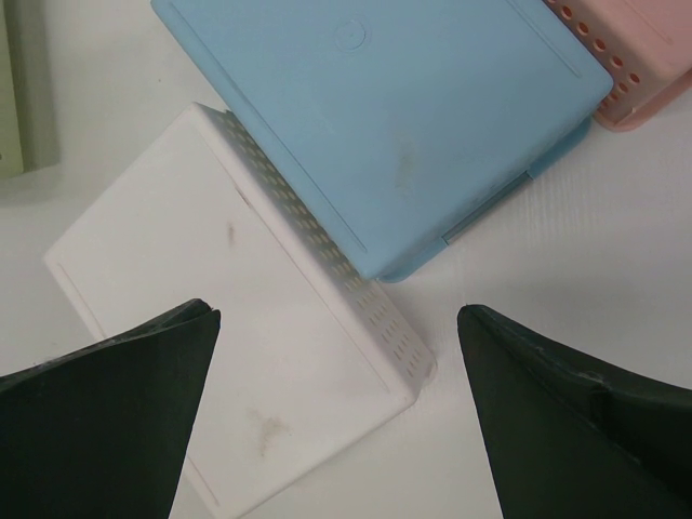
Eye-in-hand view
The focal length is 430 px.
**Question:** Camera-to-pink container at (x=638, y=54) range? No need to be exact. Reply in plain English.
**Answer:** The depth is 25 centimeters.

**Question:** Locate the white container and estimate the distance from the camera (centimeters).
**Answer:** (x=265, y=324), 30 centimeters

**Question:** please estimate depth for pixel (x=355, y=382)
No need to be exact. Reply in plain English.
**Answer:** Around 29 centimeters.

**Question:** Distance of pixel (x=102, y=303) from the lens? No need to be exact. Reply in plain English.
**Answer:** Around 33 centimeters.

